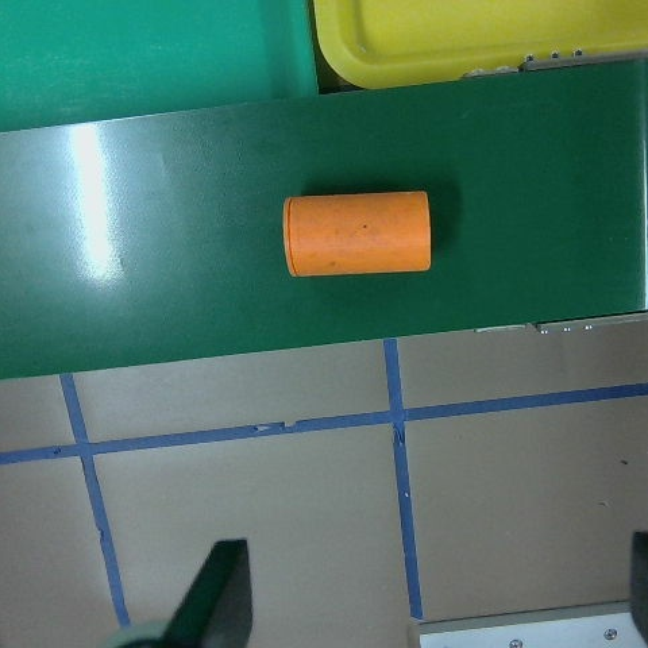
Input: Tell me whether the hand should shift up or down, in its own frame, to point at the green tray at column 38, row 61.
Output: Up.
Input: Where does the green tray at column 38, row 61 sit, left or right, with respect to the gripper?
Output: Left.
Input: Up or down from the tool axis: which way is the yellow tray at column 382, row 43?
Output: Up.
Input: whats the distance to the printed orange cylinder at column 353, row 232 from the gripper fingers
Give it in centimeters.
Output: Roughly 21.4 cm.
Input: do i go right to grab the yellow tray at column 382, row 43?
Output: No.
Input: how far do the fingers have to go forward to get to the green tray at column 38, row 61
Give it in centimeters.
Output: Roughly 28.1 cm.
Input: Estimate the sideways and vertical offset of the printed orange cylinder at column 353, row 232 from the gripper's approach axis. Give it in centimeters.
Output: Left 3.3 cm / up 8.7 cm.
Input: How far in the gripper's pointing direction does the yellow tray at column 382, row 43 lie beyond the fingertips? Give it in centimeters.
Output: Roughly 28.5 cm.
